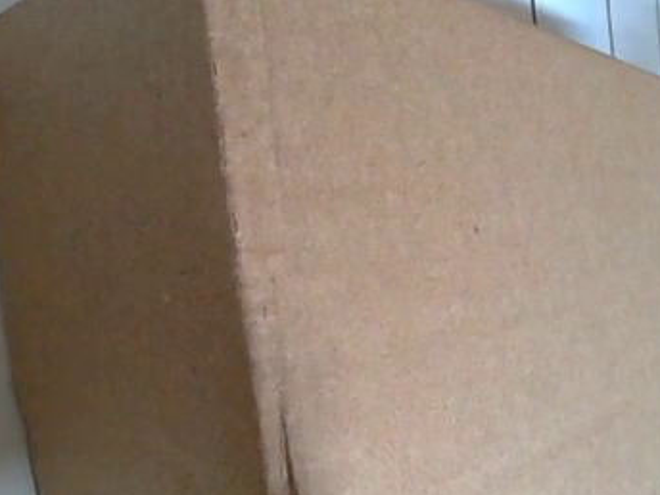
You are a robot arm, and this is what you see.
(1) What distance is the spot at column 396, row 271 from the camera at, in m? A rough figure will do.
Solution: Approx. 0.11 meters.
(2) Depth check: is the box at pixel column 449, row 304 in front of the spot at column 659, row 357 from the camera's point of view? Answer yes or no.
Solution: Yes.
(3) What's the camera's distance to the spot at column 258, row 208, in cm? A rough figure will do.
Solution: Approx. 9 centimeters.
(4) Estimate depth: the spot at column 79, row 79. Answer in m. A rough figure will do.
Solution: Approx. 0.09 meters.
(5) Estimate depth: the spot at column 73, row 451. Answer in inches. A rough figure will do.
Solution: Approx. 4 inches.
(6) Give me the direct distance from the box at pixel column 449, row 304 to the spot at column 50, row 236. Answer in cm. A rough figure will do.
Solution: Approx. 6 centimeters.
